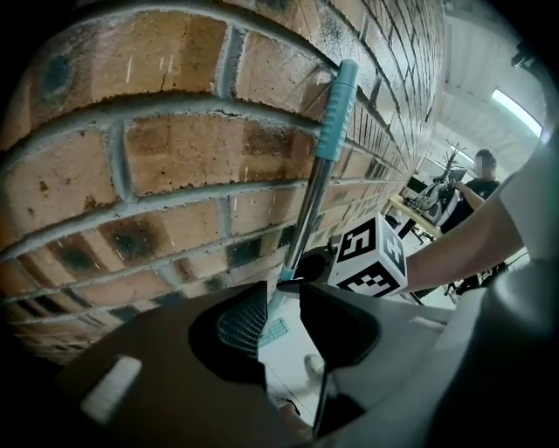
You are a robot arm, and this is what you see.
Between the mop at (308,210) and the spot at pixel (227,182), the one closer to the camera is the spot at pixel (227,182).
Relative to the camera, the spot at pixel (319,201) sits at a depth of 13.6cm.
The spot at pixel (380,113) lies at roughly 15.3cm from the camera.
The distance between the lens and the spot at pixel (263,218) is 14.9cm.
The spot at pixel (350,144) sits 16.1cm from the camera.
In this photo, of the spot at pixel (182,113) and the spot at pixel (240,237), the more distant one is the spot at pixel (240,237).
Measured point to point, the mop at (308,210) and the spot at pixel (263,218) are 5.2cm apart.
